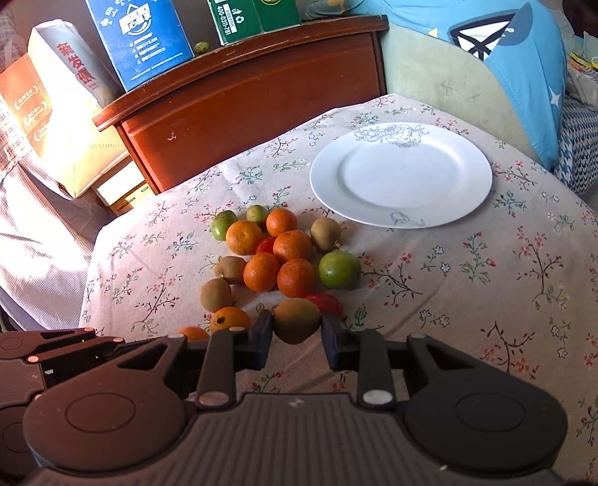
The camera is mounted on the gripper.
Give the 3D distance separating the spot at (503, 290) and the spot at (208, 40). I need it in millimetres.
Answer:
It's about 594 millimetres.
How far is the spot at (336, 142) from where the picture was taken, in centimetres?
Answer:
33.9 centimetres, roughly.
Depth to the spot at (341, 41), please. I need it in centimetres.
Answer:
Around 35.1 centimetres.
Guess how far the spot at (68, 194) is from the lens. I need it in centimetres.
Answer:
Its depth is about 40.7 centimetres.
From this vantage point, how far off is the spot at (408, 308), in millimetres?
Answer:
187 millimetres or so.
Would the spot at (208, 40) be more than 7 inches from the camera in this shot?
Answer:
yes
